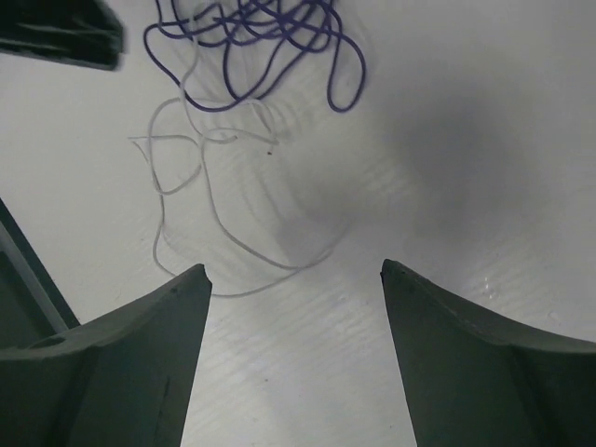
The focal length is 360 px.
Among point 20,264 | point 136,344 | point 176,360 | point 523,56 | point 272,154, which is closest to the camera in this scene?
point 136,344

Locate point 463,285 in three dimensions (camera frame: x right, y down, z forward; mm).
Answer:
(73, 25, 162)

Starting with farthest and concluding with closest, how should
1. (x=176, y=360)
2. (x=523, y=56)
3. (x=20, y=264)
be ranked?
(x=20, y=264) > (x=523, y=56) > (x=176, y=360)

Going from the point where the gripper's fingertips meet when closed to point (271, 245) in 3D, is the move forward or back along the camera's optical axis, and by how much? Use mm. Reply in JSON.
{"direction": "forward", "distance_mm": 38}

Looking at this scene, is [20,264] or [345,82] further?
[20,264]

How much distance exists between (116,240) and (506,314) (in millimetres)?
213

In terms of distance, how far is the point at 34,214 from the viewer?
0.24m

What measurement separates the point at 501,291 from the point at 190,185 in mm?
161

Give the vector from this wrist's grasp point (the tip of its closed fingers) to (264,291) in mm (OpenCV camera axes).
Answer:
(-17, 16, 44)

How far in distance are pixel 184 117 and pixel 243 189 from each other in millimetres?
50

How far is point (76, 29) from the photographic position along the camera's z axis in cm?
8.7

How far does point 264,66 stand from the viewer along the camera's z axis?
0.571ft

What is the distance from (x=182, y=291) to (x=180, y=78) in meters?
0.13

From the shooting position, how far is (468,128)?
0.497 feet

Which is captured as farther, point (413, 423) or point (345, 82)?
point (345, 82)

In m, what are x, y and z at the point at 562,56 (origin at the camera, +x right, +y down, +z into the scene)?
(0.101, -0.066, 0.138)

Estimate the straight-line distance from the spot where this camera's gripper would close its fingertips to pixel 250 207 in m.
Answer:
0.05

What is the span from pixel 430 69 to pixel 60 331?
0.28m

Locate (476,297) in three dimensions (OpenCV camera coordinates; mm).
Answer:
(79, 31, 161)

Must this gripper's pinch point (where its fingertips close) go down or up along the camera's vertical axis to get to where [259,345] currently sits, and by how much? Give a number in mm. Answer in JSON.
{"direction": "down", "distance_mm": 46}

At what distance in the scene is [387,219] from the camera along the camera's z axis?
0.549ft

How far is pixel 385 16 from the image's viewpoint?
0.507ft

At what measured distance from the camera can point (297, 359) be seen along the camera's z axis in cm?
19.3

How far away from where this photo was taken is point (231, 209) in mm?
192

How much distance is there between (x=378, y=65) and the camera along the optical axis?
0.16 m

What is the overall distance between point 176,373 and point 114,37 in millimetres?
94

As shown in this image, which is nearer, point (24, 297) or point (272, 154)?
point (272, 154)
